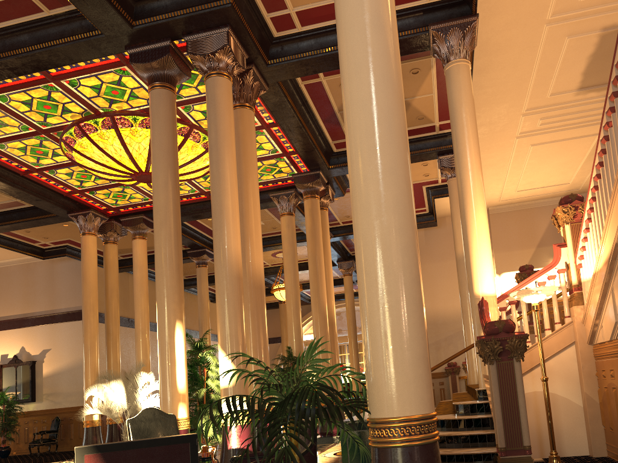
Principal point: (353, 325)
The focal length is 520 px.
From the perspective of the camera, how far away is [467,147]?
700 centimetres

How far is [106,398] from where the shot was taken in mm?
12195

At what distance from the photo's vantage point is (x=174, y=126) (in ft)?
23.3

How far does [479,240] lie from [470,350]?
4.46 metres

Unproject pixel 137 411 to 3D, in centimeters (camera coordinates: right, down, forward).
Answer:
(-514, 211, 1278)

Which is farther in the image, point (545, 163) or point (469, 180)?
point (545, 163)

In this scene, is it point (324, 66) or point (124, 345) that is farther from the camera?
point (124, 345)

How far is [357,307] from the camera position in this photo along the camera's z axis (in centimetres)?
2862

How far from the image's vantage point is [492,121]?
10.9 metres

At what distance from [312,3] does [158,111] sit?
2.49m

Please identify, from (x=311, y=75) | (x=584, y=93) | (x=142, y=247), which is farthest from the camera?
(x=142, y=247)

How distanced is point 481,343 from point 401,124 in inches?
103

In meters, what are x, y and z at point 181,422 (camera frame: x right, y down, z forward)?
(-2.10, 1.22, 6.57)

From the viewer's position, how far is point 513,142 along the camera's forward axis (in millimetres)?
12005

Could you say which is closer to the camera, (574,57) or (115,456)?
(115,456)

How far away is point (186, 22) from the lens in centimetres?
667

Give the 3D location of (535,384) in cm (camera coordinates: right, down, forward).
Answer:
(236, 76, 667)

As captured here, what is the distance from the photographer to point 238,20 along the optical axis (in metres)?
6.72

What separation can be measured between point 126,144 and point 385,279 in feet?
27.8

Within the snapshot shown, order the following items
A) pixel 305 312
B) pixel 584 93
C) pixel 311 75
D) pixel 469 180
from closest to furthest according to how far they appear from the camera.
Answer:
pixel 469 180, pixel 311 75, pixel 584 93, pixel 305 312

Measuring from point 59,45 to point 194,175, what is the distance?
4151 millimetres

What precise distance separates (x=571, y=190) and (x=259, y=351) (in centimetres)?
1214

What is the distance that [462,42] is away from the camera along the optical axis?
713cm
